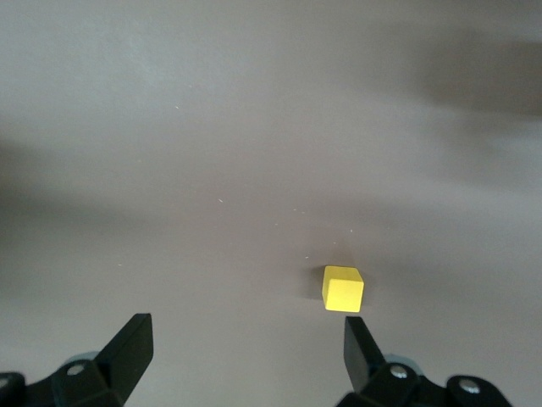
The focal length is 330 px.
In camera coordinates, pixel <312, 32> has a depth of 43.2 centimeters.
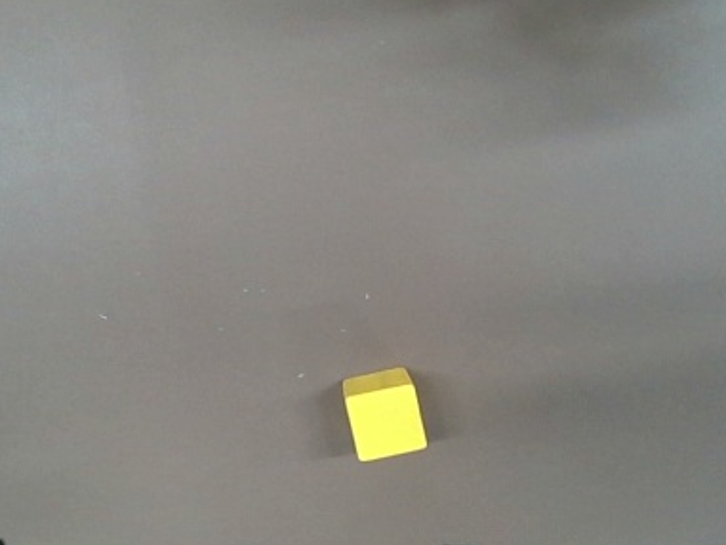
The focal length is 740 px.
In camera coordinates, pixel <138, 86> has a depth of 52.4 centimeters.
